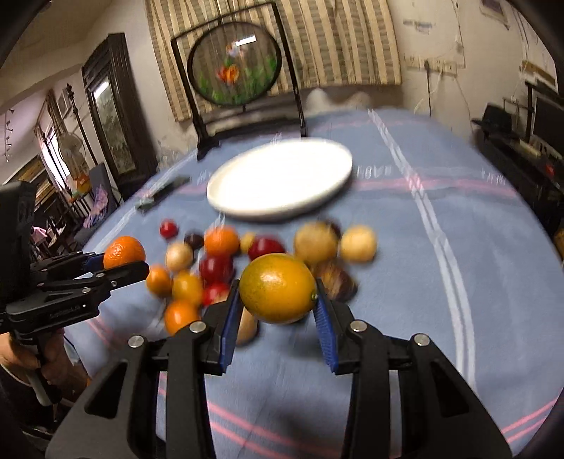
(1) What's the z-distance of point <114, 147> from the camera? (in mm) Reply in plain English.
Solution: The z-distance from the camera to point <114, 147> is 1377 mm.
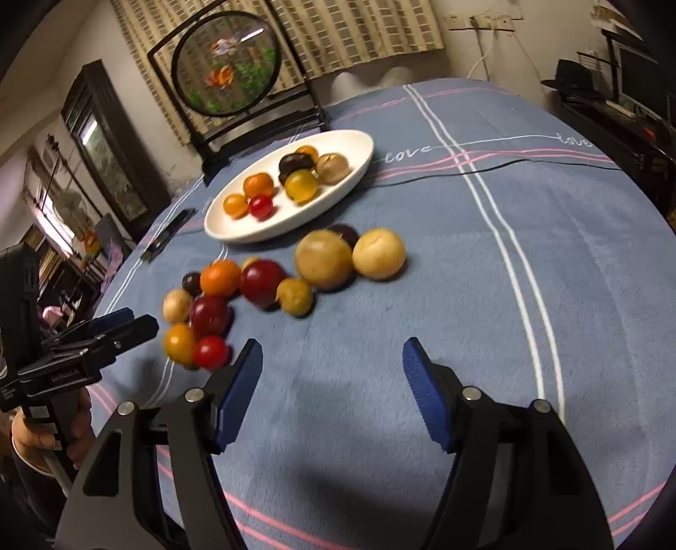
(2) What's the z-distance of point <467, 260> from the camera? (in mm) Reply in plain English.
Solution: The z-distance from the camera to point <467, 260> is 171 mm.
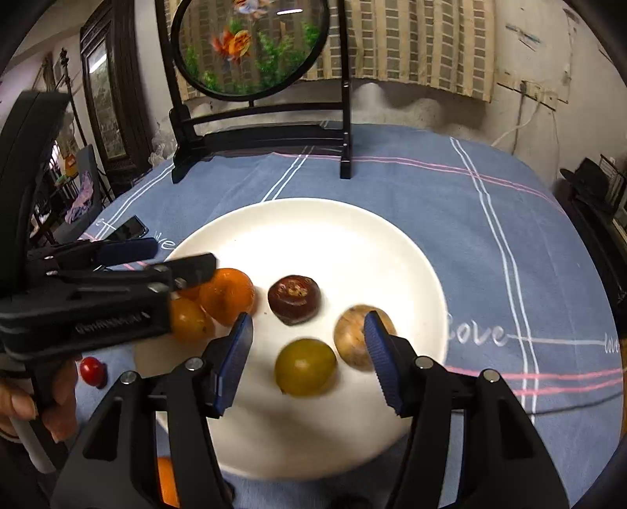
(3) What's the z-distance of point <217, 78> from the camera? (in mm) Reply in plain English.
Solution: The z-distance from the camera to point <217, 78> is 329 mm.
